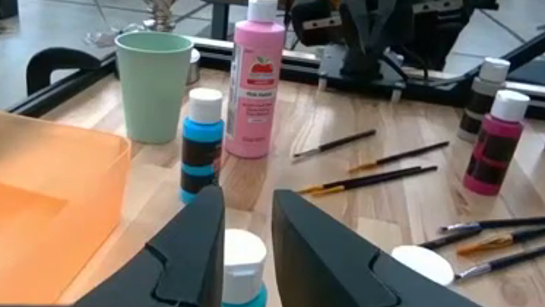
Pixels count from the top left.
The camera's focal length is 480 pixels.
What's the distance between the pale green cup at (154, 53) and the white cap at (246, 249)?
A) 290.9 cm
B) 30.3 cm
C) 64.4 cm
D) 136.9 cm
Answer: B) 30.3 cm
What's the distance between the taller pink bottle at (257, 31) and the small blue paint bottle at (203, 126)?
A) 12.2 cm
B) 6.0 cm
C) 2.9 cm
Answer: A) 12.2 cm
Width across the pale green cup, please.
A) 4.2 cm
B) 6.5 cm
Answer: B) 6.5 cm
Which is closer to where the photo was taken from, the taller pink bottle at (257, 31) or the white cap at (246, 249)?
A) the white cap
B) the taller pink bottle
Answer: A) the white cap
What is the length of the pale green cup at its widest or tallest, whichever is longer?
A) 18.6 cm
B) 28.2 cm
C) 12.3 cm
Answer: C) 12.3 cm
Looking at this photo, what's the depth of the pale green cup?
A) 28.6 cm
B) 17.6 cm
C) 46.4 cm
Answer: C) 46.4 cm
